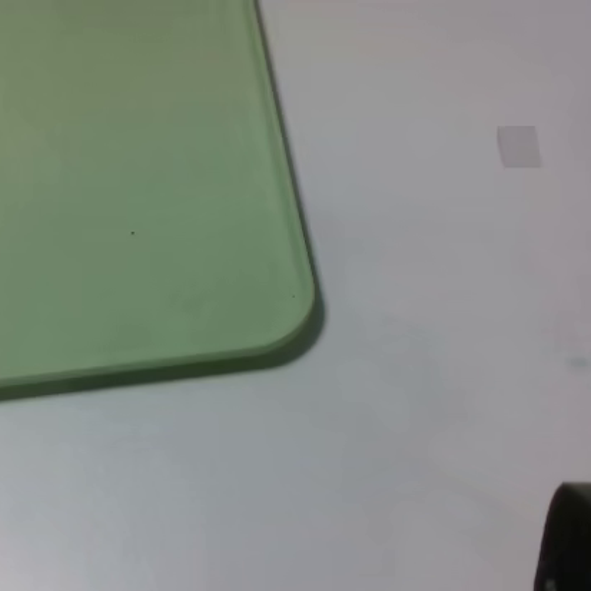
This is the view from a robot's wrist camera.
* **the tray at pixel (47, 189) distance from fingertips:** 0.36 m
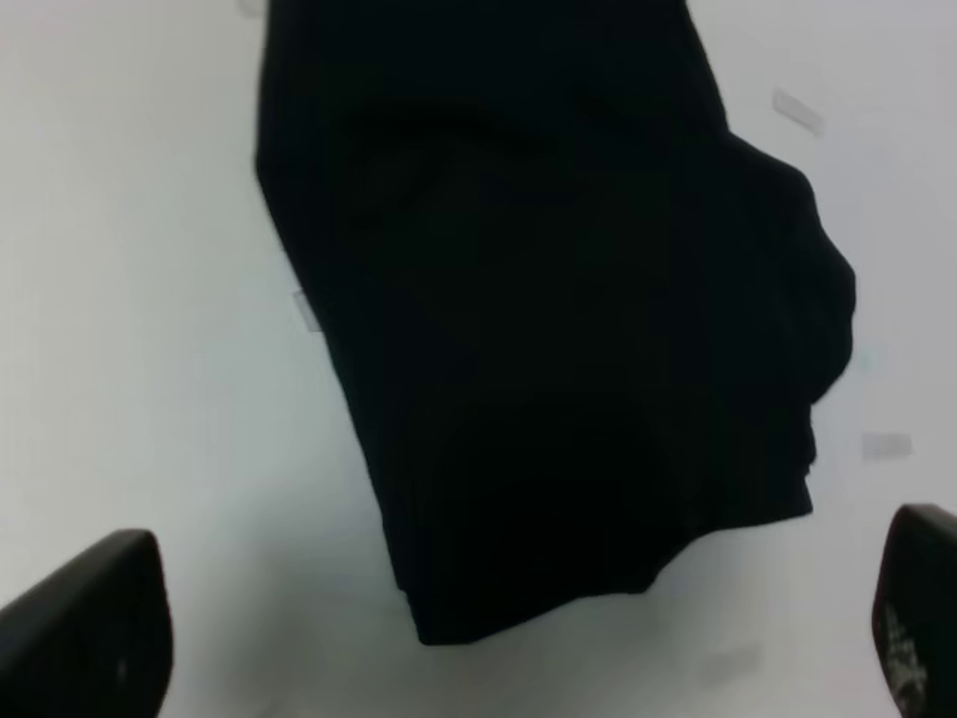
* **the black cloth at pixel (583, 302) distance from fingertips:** 0.17 m
